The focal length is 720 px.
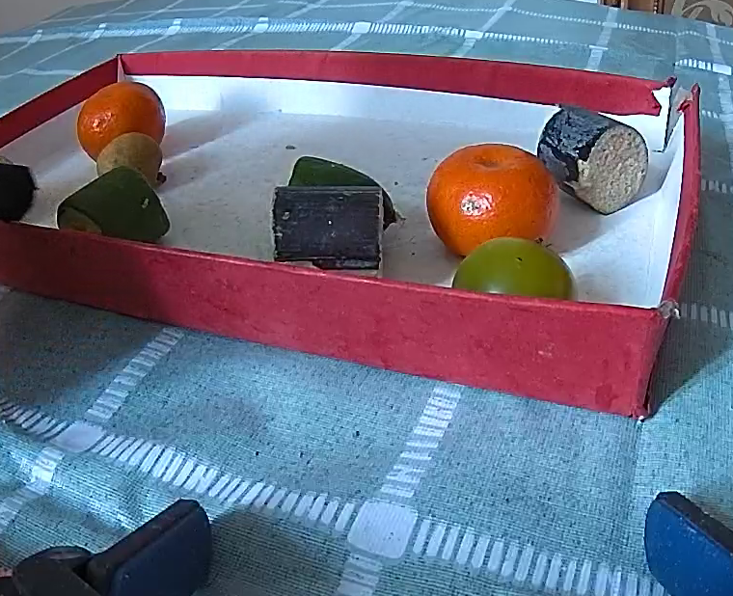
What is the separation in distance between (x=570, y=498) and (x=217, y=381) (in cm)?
10.4

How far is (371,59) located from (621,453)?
25.0 centimetres

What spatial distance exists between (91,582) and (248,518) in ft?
0.242

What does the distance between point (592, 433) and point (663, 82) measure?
201mm

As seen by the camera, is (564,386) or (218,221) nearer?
(564,386)

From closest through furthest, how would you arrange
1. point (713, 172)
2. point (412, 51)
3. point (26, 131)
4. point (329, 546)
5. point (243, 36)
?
point (329, 546) → point (713, 172) → point (26, 131) → point (412, 51) → point (243, 36)

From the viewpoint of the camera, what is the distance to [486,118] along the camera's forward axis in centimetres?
33.7

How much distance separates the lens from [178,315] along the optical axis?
0.719 feet

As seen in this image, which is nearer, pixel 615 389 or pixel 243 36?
pixel 615 389

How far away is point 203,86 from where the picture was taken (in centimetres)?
39.1

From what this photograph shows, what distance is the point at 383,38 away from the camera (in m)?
0.516

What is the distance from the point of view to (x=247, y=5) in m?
0.667

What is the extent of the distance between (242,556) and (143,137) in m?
0.203

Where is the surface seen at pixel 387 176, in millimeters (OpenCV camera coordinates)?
(8, -51, 304)

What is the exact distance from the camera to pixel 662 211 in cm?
26.2

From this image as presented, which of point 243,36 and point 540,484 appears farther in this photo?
point 243,36

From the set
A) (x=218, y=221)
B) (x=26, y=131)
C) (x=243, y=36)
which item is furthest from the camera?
(x=243, y=36)

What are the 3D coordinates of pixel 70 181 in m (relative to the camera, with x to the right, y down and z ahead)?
(-0.144, -0.057, 0.329)

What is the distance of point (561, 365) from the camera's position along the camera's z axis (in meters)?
0.177

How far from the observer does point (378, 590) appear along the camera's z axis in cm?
14.5

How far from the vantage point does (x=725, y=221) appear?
26.7cm

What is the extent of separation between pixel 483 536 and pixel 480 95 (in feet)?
0.784

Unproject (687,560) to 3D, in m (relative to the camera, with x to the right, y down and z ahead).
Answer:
(0.055, 0.046, 0.111)
